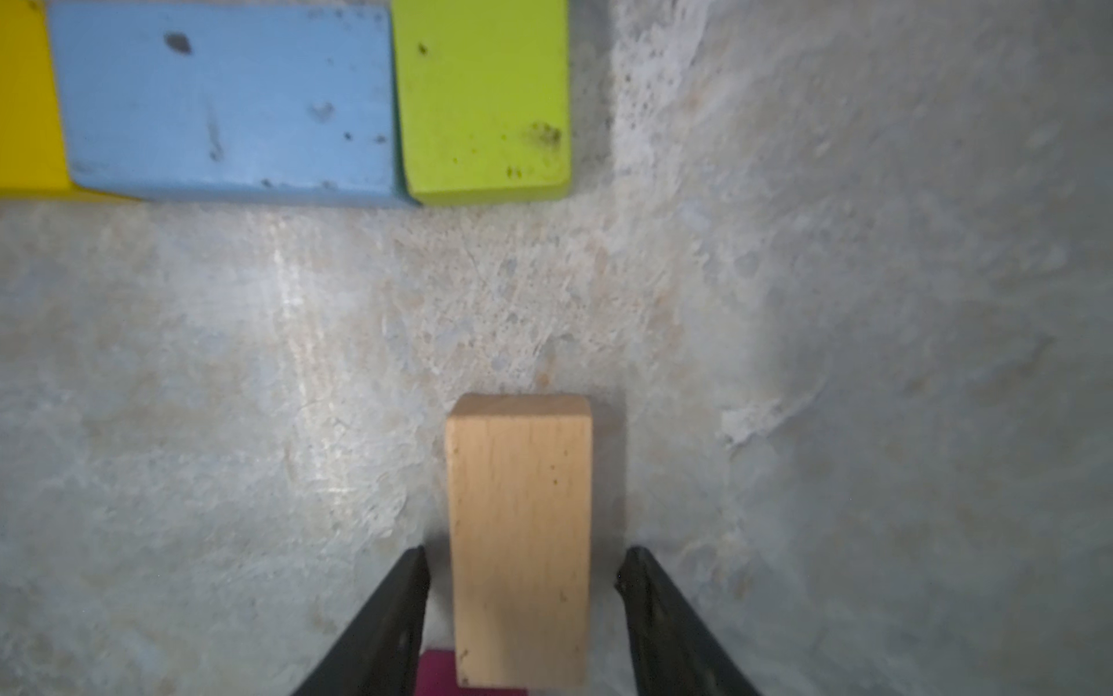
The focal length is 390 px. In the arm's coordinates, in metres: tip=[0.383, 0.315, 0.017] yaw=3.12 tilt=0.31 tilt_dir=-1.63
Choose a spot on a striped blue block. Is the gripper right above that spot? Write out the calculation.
Striped blue block: at (218, 102)
Going straight down, the gripper lands at: (534, 570)
Offset right in the image ≈ -0.057 m
Offset up in the image ≈ 0.095 m
Image right, in the arm's axes = (cos(yaw), sin(yaw)) = (cos(3.12), sin(3.12)) = (-1.000, 0.022)
Image up, in the arm's axes = (-sin(yaw), cos(yaw)) = (-0.022, -1.000)
Move = offset right × image right + offset up × image up = -0.057 × (-1.000, 0.022) + 0.095 × (-0.022, -1.000) = (0.055, -0.096) m
Target = tip + move = (0.383, 0.315) + (0.055, -0.096) = (0.438, 0.219) m
Distance to move = √(0.055² + (-0.096)²) = 0.111 m
Lined up (within 0.02 m)? 0.111 ≥ 0.02, so no
